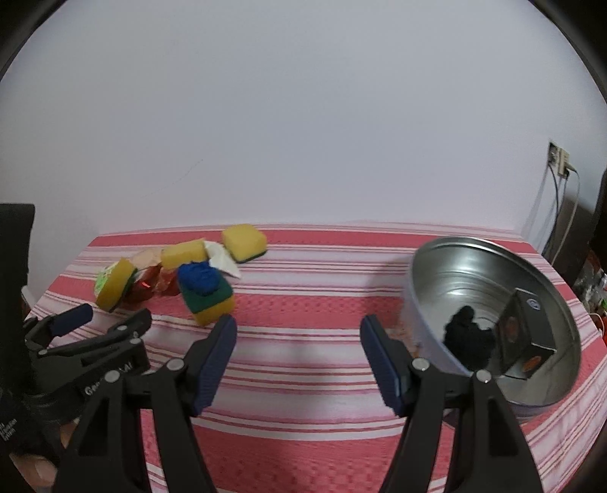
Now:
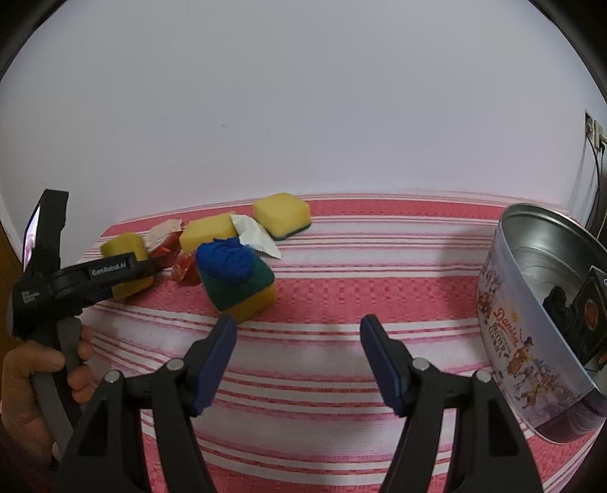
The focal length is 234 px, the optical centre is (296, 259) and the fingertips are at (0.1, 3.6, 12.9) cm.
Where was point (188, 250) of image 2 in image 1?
[169, 267]
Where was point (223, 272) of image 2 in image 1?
[197, 286]
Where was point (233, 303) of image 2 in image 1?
[202, 309]
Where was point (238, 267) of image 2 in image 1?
[207, 283]
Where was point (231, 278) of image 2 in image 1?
[202, 291]
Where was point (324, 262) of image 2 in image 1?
[273, 282]
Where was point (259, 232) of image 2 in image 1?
[224, 256]
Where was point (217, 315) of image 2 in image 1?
[191, 318]
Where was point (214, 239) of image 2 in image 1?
[191, 262]
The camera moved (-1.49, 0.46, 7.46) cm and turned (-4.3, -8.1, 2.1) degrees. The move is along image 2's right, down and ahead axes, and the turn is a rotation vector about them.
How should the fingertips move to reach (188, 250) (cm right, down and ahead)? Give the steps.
In image 1: (169, 267)
Lens distortion: too large to triangulate
Estimated depth ≈ 25.3 cm
Right of the camera ≈ -12.6 cm
Down from the camera ≈ -1.1 cm
From the fingertips = (right, down, depth) - fingertips = (-12.6, -1.1, 25.3) - (0.1, 3.6, 12.9) = (-12.7, -4.7, 12.4) cm
Between the fingers? no
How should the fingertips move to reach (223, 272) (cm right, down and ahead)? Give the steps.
In image 1: (197, 286)
Lens distortion: too large to triangulate
Estimated depth ≈ 17.4 cm
Right of the camera ≈ -5.6 cm
Down from the camera ≈ 1.0 cm
From the fingertips = (right, down, depth) - fingertips = (-5.6, 1.0, 17.4) - (0.1, 3.6, 12.9) = (-5.7, -2.6, 4.5) cm
Between the fingers? no
